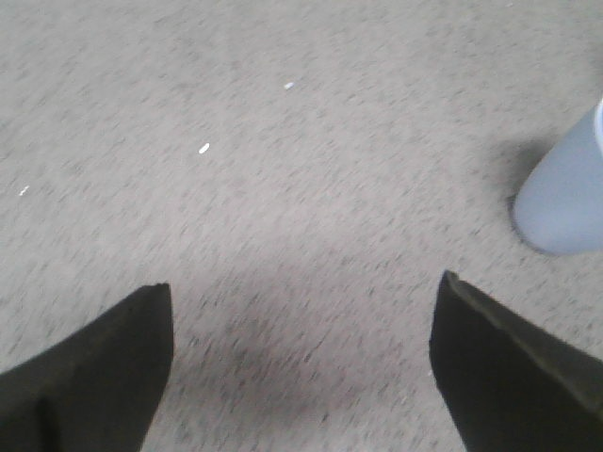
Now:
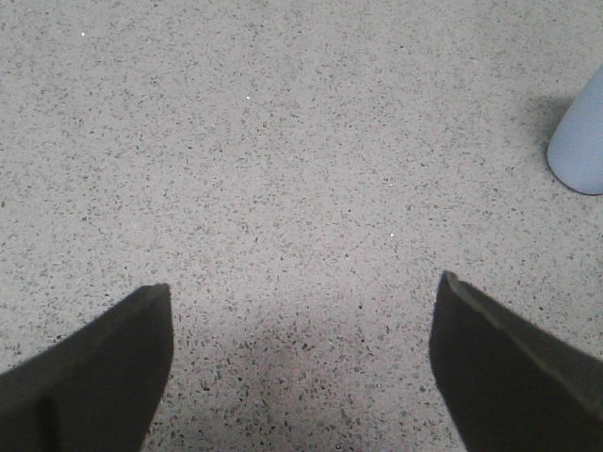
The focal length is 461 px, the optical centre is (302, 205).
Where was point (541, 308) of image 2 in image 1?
hidden
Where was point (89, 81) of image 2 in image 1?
[0, 181]
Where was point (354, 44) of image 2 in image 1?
[301, 99]
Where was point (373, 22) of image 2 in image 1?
[320, 68]
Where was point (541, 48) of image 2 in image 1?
[501, 81]
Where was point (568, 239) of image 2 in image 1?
[539, 310]
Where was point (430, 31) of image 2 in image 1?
[382, 73]
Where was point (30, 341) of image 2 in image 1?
out of view
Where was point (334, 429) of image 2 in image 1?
out of view
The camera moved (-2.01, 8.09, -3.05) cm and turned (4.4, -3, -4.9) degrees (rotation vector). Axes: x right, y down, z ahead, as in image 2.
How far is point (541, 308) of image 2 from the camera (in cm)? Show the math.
Same point in image 1: hidden, so can't triangulate
Estimated depth ≈ 28.9 cm
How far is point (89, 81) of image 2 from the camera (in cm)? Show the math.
Same point in image 1: (0, 181)
Lens distortion: small
Corrected for the turn = (0, 181) rotated by (-4.4, 3, 4.9) degrees = (36, 193)
Parallax in y = 193 − 81 = 112 px
Pixels from centre = 193 − 205 = -12 px
Depth = (focal length × move down − pixels from centre × move ahead) / parallax = (461 × 8.09 − (-12) × (-3.05)) / 112 = (3729.49 − 36.6) / 112 = 3692.89 / 112 = 33.0 cm
